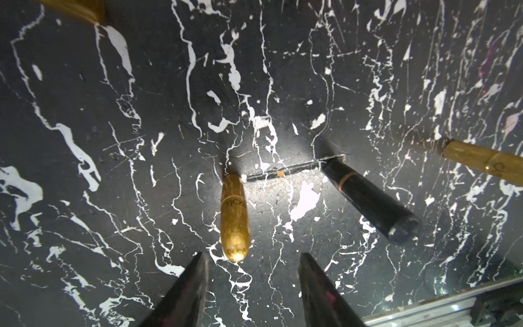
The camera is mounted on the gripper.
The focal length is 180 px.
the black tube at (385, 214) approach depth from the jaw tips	1.8 cm
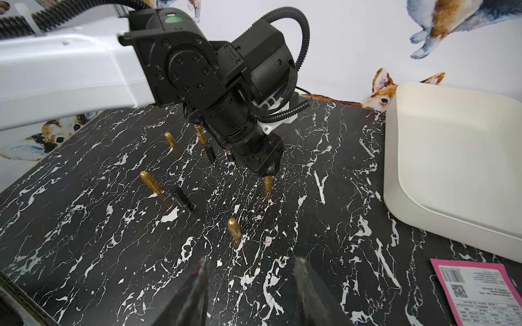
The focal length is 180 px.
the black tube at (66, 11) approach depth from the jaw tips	11.6 cm
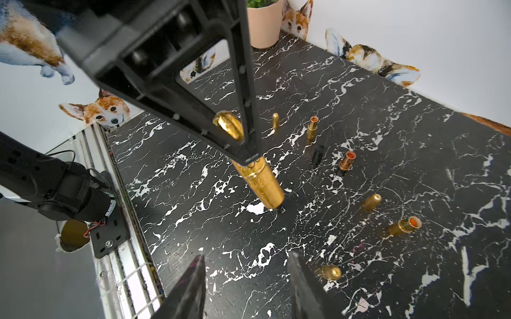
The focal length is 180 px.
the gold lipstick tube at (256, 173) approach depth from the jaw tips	3.2 cm
